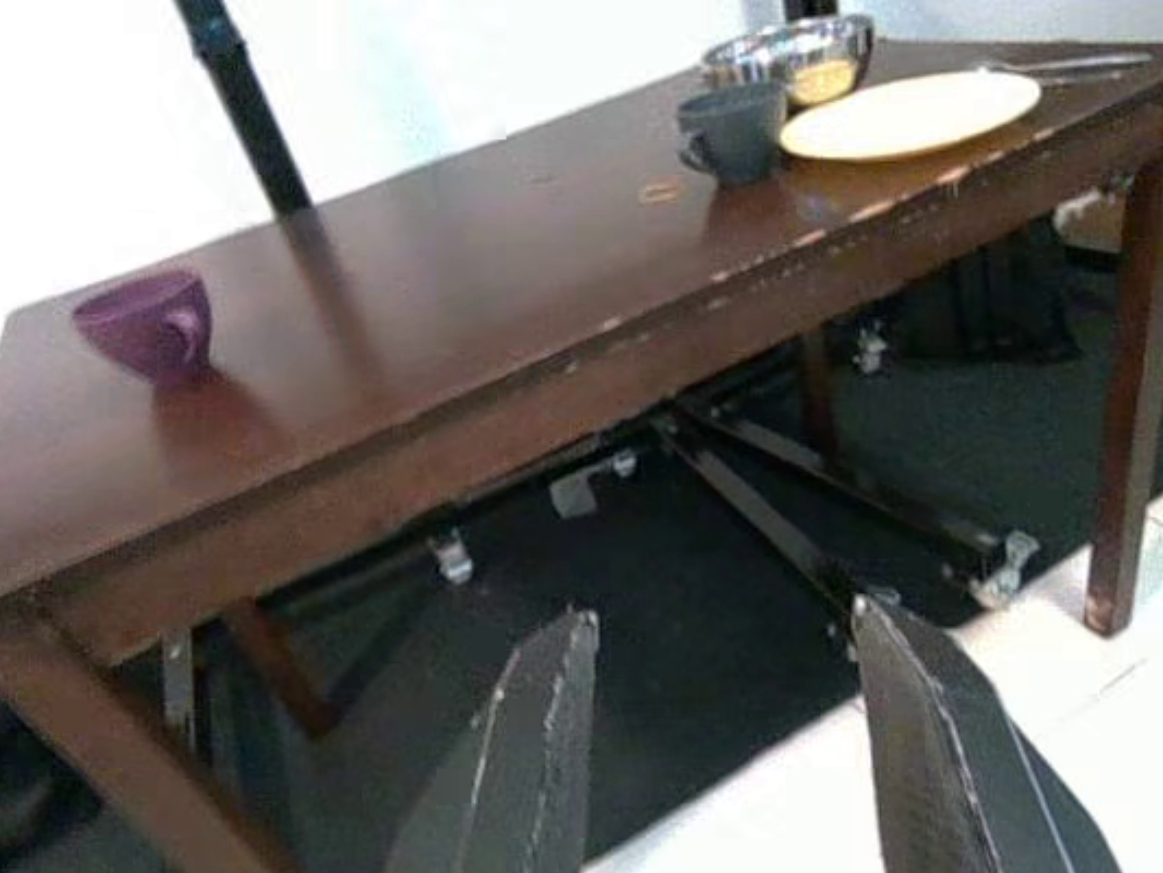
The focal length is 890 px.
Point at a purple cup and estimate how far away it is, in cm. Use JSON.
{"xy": [151, 321], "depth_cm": 59.7}
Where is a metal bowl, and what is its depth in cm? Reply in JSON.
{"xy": [788, 62], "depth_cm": 78.9}
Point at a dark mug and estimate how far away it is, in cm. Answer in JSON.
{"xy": [727, 129], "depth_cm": 67.3}
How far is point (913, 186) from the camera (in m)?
0.608
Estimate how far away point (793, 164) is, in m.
0.706
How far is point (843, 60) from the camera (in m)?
0.779
